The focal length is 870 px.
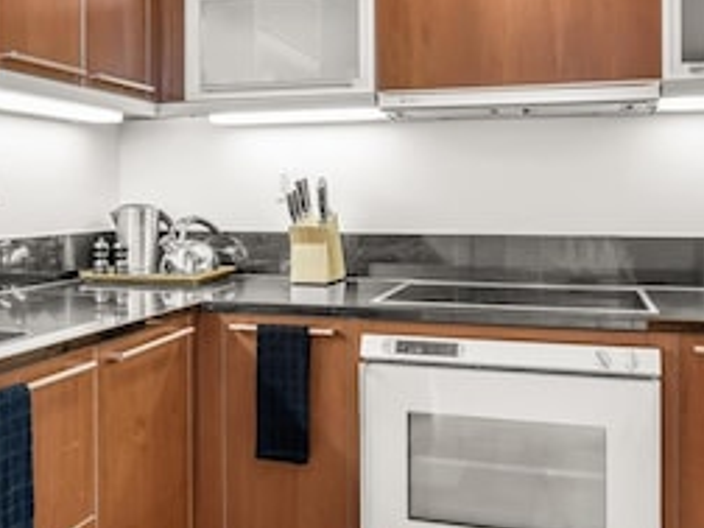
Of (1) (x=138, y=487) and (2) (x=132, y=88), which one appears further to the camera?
(2) (x=132, y=88)

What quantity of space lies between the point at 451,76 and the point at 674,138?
73 cm

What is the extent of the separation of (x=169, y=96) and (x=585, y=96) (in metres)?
1.33

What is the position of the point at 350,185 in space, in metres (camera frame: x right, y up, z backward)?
(-0.01, 0.27, -2.97)

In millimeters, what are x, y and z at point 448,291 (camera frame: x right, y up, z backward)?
(296, -79, -2729)

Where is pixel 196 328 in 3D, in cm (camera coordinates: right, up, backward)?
(-45, -18, -252)

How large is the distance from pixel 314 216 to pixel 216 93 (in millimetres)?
517

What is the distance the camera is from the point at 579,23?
2.48 m

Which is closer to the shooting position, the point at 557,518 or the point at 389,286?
the point at 557,518

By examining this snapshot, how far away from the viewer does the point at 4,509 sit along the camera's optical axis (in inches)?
65.0

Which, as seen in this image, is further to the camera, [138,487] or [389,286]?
[389,286]

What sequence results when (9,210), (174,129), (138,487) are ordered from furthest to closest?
(174,129)
(9,210)
(138,487)

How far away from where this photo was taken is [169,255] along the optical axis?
2877mm

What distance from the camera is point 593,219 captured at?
9.12 ft

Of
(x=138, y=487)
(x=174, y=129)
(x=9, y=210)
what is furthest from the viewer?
(x=174, y=129)

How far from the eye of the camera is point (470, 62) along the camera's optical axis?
8.44 ft

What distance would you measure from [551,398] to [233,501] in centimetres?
95

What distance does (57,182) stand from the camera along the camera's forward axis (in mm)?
2843

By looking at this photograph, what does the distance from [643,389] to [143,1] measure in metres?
1.91

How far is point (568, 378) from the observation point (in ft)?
7.24

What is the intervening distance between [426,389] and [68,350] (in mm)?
921

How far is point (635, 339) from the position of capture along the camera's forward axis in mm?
2200

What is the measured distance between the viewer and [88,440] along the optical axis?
199 cm
